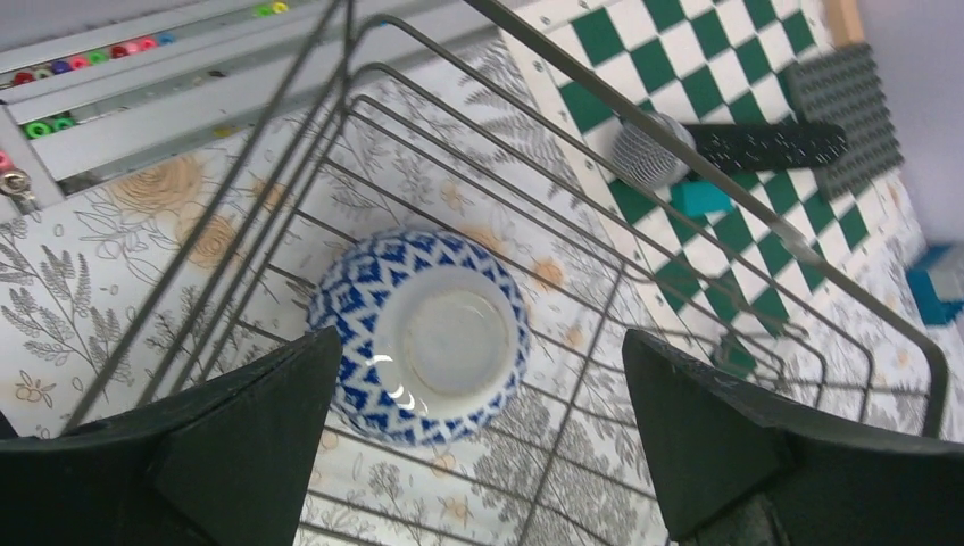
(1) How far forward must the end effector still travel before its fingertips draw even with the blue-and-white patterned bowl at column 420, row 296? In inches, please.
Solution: ~1.8 in
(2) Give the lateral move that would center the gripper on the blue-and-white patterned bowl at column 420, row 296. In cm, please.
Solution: left 2.5 cm
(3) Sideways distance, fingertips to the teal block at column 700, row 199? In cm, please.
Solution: right 16.4 cm
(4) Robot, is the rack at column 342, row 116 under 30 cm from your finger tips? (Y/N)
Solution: Y
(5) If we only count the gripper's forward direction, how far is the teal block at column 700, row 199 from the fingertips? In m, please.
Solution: ~0.199 m
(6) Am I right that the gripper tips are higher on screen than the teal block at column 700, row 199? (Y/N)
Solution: N
